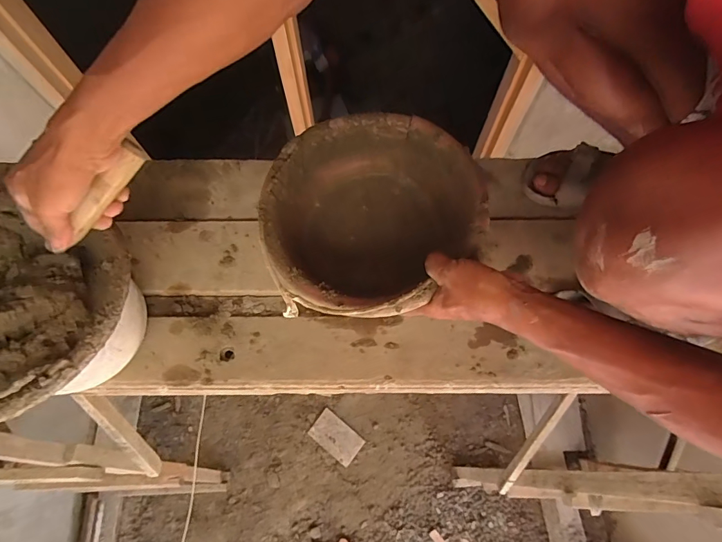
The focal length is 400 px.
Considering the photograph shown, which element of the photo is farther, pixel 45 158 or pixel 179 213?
pixel 179 213

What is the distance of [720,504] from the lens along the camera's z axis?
77.0 cm

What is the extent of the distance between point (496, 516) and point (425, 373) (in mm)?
2266

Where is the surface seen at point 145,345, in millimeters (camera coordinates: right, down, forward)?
(-292, 102, 548)

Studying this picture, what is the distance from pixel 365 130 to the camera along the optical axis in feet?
1.649

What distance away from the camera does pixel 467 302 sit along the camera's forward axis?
37.3cm

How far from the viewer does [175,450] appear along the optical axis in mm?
2462

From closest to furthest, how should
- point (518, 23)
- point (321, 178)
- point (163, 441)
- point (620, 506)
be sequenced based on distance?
1. point (518, 23)
2. point (321, 178)
3. point (620, 506)
4. point (163, 441)

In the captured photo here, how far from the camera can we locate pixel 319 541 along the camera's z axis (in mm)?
2232

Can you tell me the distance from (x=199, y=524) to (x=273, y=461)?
1.644 ft

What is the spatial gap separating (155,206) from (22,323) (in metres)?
0.283

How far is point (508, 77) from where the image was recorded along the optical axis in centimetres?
103.6

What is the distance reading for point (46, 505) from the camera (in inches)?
79.78

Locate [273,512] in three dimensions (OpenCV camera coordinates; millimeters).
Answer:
(-501, 1373, 2301)

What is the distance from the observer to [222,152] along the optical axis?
272.9 cm

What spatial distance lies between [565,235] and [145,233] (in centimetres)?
63.4

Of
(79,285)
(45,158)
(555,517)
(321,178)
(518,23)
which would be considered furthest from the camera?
(555,517)

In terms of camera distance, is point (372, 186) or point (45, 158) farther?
point (372, 186)

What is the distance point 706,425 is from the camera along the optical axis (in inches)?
12.00

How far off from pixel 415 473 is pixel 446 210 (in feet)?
7.423

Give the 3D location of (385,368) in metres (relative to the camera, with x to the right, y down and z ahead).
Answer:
(0.032, 0.128, 0.531)

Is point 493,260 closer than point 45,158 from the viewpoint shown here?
No

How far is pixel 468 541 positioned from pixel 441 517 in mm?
181
